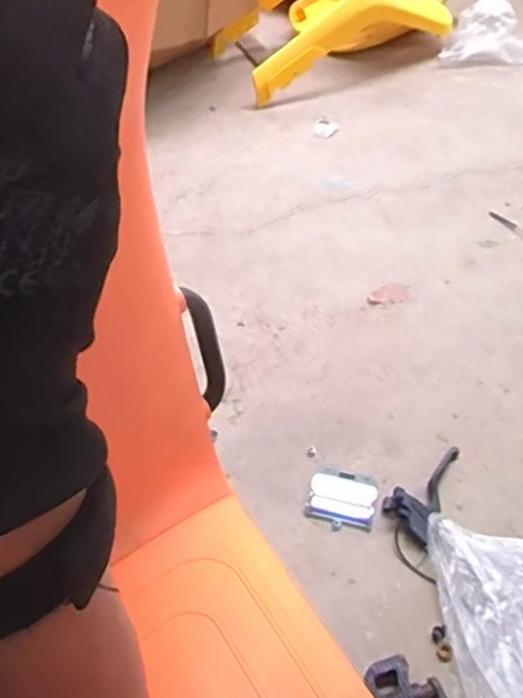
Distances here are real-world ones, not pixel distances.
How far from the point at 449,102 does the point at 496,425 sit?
3.184ft

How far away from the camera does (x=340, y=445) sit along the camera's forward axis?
94.1 centimetres

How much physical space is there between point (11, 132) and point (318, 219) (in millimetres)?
1182

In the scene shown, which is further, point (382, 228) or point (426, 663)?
point (382, 228)

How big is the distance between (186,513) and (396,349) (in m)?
0.552

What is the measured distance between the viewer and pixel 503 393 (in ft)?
3.305

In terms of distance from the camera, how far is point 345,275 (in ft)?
3.905

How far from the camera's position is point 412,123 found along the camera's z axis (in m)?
1.516

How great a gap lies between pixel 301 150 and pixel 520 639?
107.8 cm

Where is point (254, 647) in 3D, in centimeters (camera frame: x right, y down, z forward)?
(-0.6, 24.9, 54.6)

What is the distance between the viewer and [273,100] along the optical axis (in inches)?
65.02

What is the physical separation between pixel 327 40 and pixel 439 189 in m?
0.530

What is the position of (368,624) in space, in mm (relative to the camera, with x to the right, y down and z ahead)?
(127, 327, 778)

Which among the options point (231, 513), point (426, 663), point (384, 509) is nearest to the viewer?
point (231, 513)

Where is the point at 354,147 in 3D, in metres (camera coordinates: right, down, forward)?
(0.211, -0.454, 1.477)

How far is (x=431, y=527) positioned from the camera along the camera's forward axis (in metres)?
0.820

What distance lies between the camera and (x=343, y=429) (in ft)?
3.152

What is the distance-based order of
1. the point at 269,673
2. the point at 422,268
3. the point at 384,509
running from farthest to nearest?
the point at 422,268 > the point at 384,509 > the point at 269,673

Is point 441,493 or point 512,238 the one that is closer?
point 441,493

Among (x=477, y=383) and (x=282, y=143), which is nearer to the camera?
(x=477, y=383)

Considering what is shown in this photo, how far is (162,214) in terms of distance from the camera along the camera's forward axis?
1307 mm

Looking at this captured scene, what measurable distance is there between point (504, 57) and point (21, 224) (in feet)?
6.229

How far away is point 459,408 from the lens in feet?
3.214
